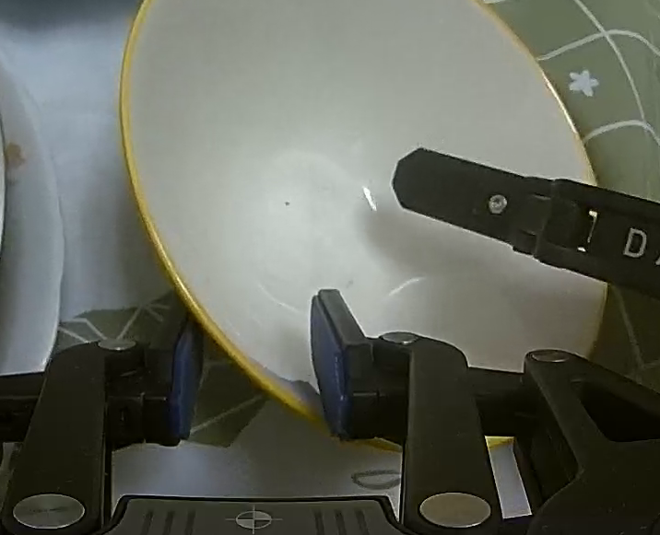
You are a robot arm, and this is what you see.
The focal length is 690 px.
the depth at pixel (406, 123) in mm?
207 millimetres
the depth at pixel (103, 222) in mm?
187 millimetres
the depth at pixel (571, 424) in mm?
81 millimetres
